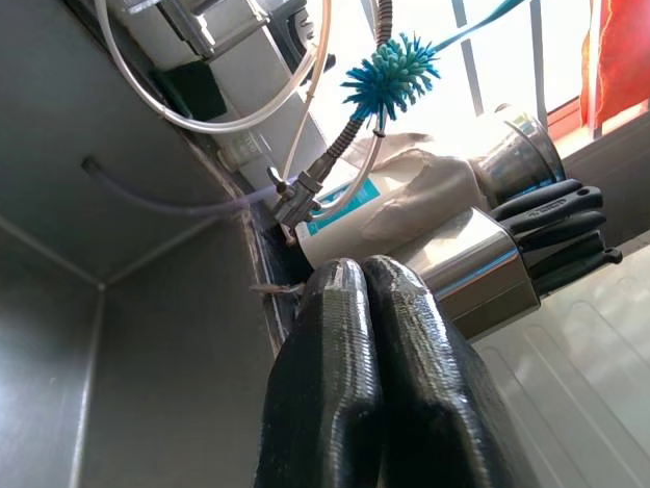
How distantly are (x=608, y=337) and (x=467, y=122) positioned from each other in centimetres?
40.9

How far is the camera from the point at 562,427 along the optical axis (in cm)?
59.8

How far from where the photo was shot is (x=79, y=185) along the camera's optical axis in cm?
45.8

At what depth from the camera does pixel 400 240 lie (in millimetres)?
490

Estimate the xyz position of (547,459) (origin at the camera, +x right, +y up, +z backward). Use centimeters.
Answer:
(31.9, -30.9, -58.2)

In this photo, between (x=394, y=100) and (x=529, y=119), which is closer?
(x=394, y=100)

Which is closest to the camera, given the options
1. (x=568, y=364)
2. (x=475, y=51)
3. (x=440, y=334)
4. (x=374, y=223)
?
(x=440, y=334)

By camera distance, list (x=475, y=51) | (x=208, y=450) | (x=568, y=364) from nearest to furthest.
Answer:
(x=208, y=450) < (x=475, y=51) < (x=568, y=364)

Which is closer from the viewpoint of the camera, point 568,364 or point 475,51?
point 475,51

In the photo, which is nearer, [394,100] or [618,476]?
[394,100]

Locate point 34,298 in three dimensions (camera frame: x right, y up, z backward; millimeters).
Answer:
(-323, -60, -456)

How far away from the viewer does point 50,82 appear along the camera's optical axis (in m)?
0.389

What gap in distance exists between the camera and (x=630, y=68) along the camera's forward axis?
60.8cm

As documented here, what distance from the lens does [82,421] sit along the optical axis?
418mm

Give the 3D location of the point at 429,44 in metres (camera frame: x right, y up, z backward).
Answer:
(0.092, 0.177, -0.363)

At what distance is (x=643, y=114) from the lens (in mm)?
660

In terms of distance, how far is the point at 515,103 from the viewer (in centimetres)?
61.5

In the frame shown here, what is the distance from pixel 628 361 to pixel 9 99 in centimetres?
85.2

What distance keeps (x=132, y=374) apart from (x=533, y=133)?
21.66 inches

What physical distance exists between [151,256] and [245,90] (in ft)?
0.802

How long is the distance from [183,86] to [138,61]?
0.180 feet

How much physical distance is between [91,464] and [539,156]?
0.594 metres

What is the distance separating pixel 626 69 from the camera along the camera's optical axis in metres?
0.608
